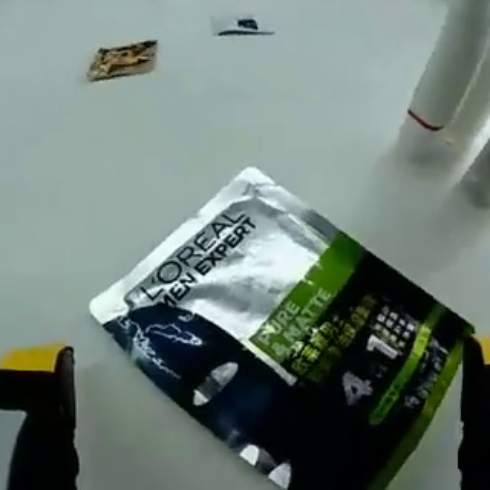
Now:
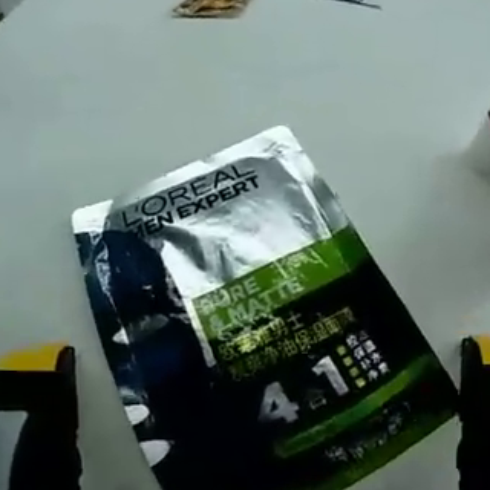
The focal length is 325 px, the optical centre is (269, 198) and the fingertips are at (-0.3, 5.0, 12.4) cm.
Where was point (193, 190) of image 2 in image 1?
[200, 247]
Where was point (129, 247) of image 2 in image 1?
[164, 317]
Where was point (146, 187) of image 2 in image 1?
[150, 258]
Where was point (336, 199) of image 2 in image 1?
[319, 215]
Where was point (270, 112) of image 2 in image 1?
[230, 157]
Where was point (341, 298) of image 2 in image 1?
[360, 290]
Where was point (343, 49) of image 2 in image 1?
[263, 82]
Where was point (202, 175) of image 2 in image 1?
[200, 231]
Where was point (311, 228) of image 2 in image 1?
[313, 245]
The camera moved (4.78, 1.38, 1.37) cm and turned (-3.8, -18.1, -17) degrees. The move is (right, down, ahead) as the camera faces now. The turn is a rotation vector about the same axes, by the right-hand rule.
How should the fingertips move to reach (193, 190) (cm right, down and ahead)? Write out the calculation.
Same point in image 1: (200, 247)
Lens distortion: small
Without the rotation = (200, 247) rotated by (3.8, 18.1, 17) degrees = (295, 218)
Parallax in x = 295 - 193 = 102 px
Pixels from centre = 295 - 269 = 26 px
Depth = (focal length * move right - pixels from centre * move ahead) / parallax = (325 * 4.78 - 26 * 1.37) / 102 = (1553.5 - 35.62) / 102 = 1517.88 / 102 = 14.9 cm
Right of the camera = (x - centre x) * depth / focal length = (193 - 269) * 14.9 / 325 = -3.5 cm
Down from the camera = (y - centre y) * depth / focal length = (190 - 198) * 14.9 / 325 = -0.4 cm
Offset = (right, down, depth) - fingertips = (-3.5, -0.4, 14.9) - (-0.3, 5.0, 12.4) = (-3.2, -5.4, 2.5) cm
Between the fingers? no
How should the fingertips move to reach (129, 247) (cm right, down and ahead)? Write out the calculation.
Same point in image 1: (164, 317)
Lens distortion: noticeable, but triangulation still works here
Without the rotation = (164, 317) rotated by (3.8, 18.1, 17) degrees = (245, 268)
Parallax in x = 245 - 129 = 116 px
Pixels from centre = 245 - 269 = -24 px
Depth = (focal length * move right - pixels from centre * move ahead) / parallax = (325 * 4.78 - (-24) * 1.37) / 116 = (1553.5 - (-32.88)) / 116 = 1586.38 / 116 = 13.7 cm
Right of the camera ≈ -6.3 cm
Down from the camera ≈ 2.2 cm
Offset = (right, down, depth) - fingertips = (-6.3, 2.2, 13.7) - (-0.3, 5.0, 12.4) = (-6.0, -2.8, 1.3) cm
Between the fingers? no
